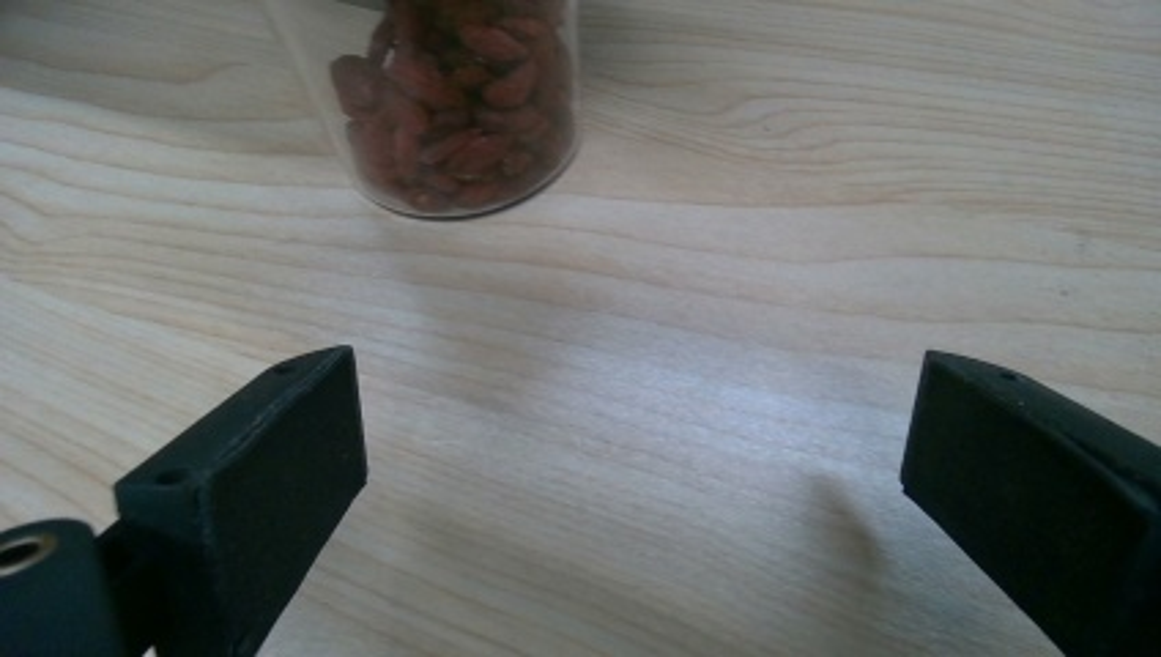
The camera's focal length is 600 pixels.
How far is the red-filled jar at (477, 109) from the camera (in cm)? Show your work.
Physical size ≈ 5.5 cm
Endpoints: (321, 109), (573, 109)
Apparent size = 573 - 321 = 252 px
Distance from the camera = focal length × physical size / apparent size = 600 × 5.5 / 252 = 13.1 cm
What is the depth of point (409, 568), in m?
0.104
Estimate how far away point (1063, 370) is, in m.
0.117
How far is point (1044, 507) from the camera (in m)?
0.063
